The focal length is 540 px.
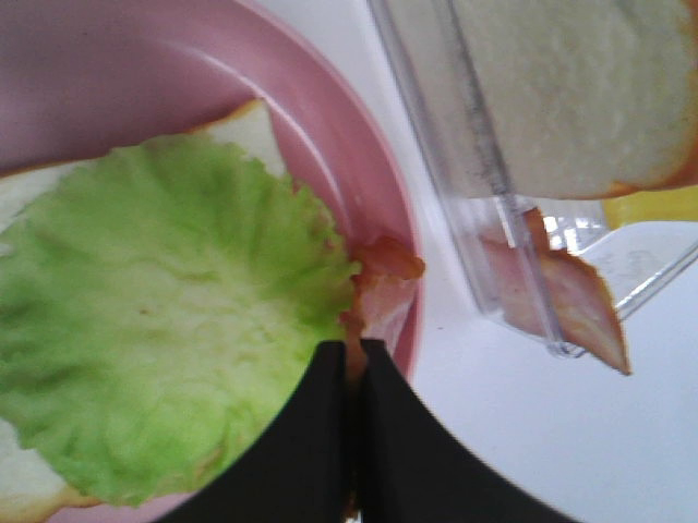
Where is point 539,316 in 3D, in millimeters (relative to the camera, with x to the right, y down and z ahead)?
(79, 33, 223)

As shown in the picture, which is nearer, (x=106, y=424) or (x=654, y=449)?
(x=106, y=424)

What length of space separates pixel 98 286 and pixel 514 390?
0.699 feet

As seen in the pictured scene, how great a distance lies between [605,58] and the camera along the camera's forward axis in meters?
0.142

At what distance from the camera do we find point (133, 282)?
165 millimetres

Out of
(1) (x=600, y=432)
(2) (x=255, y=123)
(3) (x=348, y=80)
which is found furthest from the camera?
(1) (x=600, y=432)

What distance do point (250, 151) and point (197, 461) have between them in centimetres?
10.3

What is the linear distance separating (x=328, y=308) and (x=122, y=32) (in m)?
0.115

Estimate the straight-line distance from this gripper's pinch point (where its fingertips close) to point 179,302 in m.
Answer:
0.075

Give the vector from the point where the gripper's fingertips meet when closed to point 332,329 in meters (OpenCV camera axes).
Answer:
(-0.005, 0.002, 0.077)

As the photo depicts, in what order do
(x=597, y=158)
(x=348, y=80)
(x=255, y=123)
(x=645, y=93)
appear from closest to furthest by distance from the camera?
1. (x=645, y=93)
2. (x=597, y=158)
3. (x=255, y=123)
4. (x=348, y=80)

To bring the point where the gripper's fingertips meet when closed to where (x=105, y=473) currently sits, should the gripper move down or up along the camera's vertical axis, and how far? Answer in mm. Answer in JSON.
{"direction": "down", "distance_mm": 39}

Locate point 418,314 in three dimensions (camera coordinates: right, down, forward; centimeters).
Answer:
(2.8, 3.0, 21.3)

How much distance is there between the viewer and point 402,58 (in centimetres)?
23.3

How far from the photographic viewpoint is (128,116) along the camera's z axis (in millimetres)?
180

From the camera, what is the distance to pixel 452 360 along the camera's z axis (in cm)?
26.2

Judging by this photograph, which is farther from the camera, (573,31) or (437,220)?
(437,220)

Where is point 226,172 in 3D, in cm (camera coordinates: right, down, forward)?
(-4.0, -2.1, 17.7)

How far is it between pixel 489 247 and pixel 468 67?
3.32 inches

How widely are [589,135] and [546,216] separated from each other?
0.130 meters

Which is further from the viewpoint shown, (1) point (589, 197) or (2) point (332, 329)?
(2) point (332, 329)

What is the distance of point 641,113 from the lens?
13.9cm

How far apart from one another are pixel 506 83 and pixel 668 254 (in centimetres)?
15.2

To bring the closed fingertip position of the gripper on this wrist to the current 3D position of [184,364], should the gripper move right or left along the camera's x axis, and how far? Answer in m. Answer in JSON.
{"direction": "left", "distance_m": 0.052}

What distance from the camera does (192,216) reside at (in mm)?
172

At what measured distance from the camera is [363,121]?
195mm

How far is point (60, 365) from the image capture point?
0.155 meters
